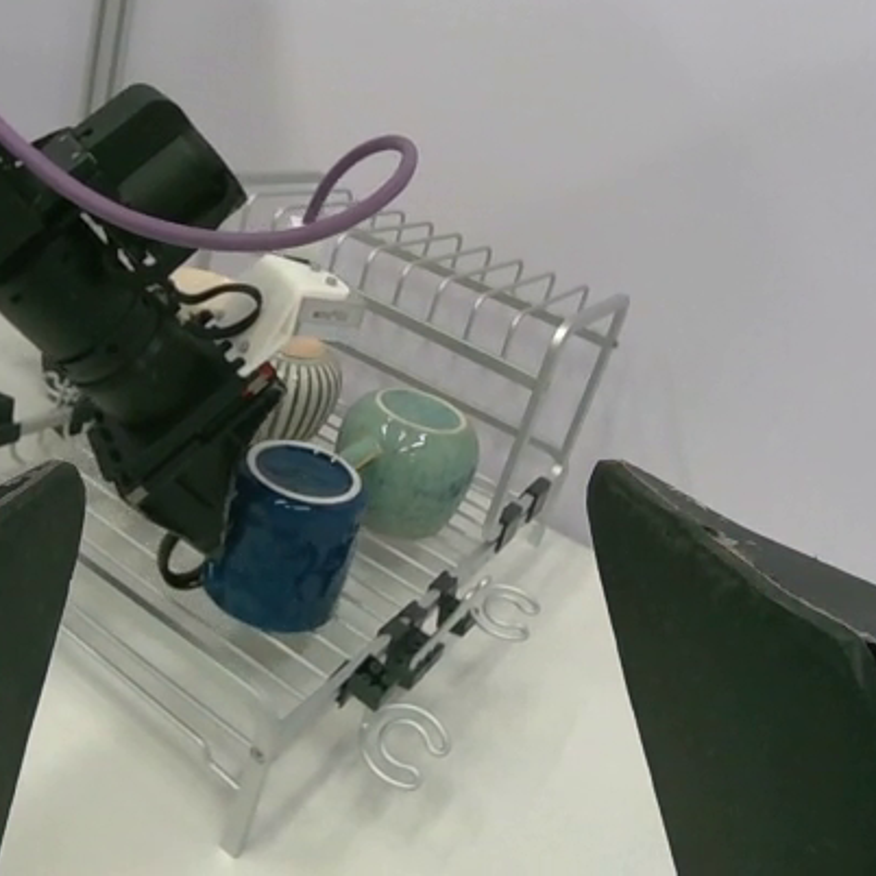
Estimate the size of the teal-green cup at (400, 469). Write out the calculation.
Physical size ≈ 11.3 cm
Opposite edges: (378, 532), (427, 394)
Apparent size = sqrt((427 - 378)^2 + (532 - 394)^2) = 146 px
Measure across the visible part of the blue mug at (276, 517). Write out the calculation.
Physical size ≈ 11.1 cm
Opposite edges: (230, 614), (312, 445)
Apparent size = sqrt((312 - 230)^2 + (614 - 445)^2) = 188 px
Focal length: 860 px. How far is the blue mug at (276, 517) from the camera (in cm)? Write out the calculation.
Depth = focal length * physical size / apparent size = 860 * 11.1 / 188 = 50.8 cm
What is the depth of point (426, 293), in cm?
78.2
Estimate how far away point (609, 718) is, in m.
0.576
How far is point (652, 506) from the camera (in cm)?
12.1
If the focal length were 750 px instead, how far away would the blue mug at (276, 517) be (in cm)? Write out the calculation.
Depth = focal length * physical size / apparent size = 750 * 11.1 / 188 = 44.3 cm
